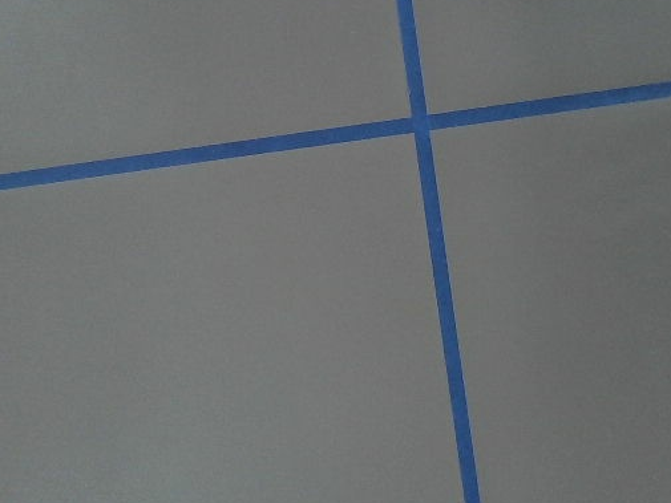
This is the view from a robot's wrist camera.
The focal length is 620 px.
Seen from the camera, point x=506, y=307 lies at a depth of 39.5 cm.
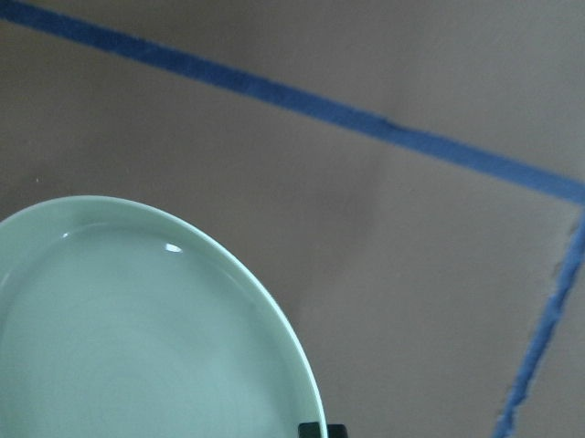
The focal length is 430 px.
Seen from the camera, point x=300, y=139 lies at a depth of 19.8 cm.
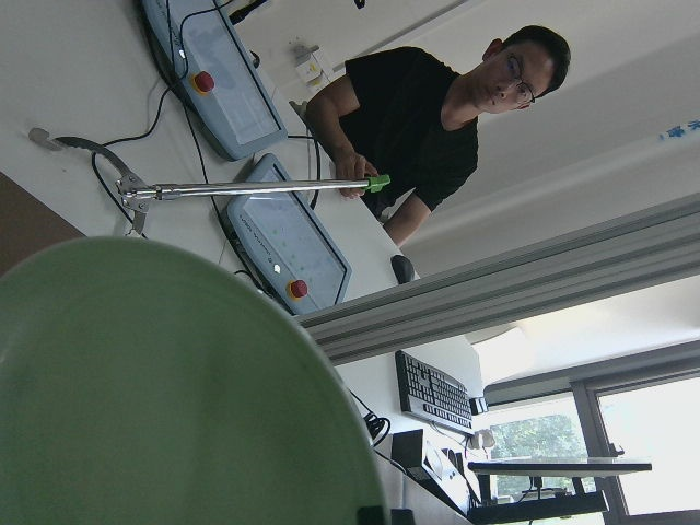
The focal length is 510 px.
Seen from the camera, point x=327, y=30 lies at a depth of 218.7 cm.
